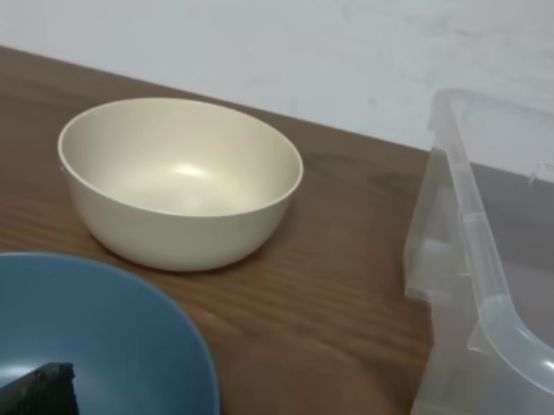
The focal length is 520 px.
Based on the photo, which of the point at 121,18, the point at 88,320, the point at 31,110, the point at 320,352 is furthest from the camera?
the point at 121,18

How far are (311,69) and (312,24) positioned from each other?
0.048 meters

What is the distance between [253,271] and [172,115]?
15.3 centimetres

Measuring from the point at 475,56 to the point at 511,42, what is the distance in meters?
0.039

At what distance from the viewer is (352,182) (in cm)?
50.7

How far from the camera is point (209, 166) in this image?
1.462ft

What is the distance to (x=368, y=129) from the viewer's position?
23.64 inches

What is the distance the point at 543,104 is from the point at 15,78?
569 mm

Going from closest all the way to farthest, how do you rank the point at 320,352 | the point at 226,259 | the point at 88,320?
the point at 88,320 < the point at 320,352 < the point at 226,259

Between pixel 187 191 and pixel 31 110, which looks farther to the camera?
pixel 31 110

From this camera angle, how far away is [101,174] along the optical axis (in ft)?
1.321

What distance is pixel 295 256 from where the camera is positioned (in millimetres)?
394

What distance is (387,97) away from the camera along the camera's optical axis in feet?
1.890

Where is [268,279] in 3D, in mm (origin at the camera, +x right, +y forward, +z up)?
(-5, 368, -51)

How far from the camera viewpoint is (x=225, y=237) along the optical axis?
1.095 ft

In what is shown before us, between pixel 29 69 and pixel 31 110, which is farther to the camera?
pixel 29 69

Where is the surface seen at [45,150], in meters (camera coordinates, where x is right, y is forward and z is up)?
(-0.198, 0.458, 0.049)

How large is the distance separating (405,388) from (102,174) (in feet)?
0.878

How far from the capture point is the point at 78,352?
276mm

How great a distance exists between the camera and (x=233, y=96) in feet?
1.999

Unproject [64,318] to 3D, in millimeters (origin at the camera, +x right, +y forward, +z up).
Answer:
(-110, 276, -58)

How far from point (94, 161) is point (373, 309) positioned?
23.2 centimetres

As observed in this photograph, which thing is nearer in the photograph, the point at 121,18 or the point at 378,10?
the point at 378,10
